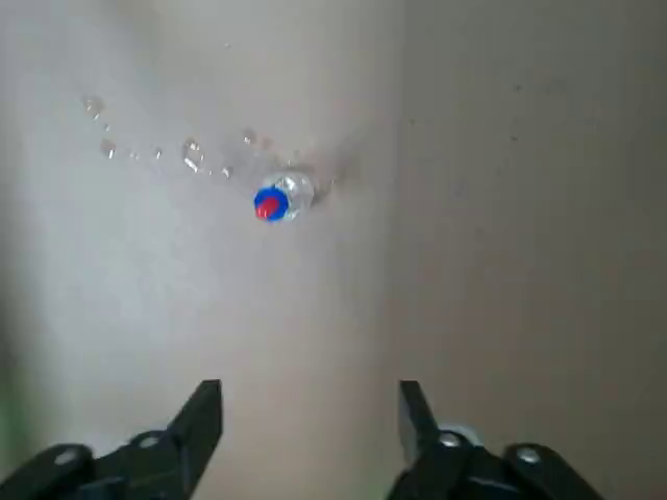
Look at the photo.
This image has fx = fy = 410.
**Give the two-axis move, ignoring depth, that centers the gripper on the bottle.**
left by 43 millimetres / up by 82 millimetres

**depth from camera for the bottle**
415 millimetres

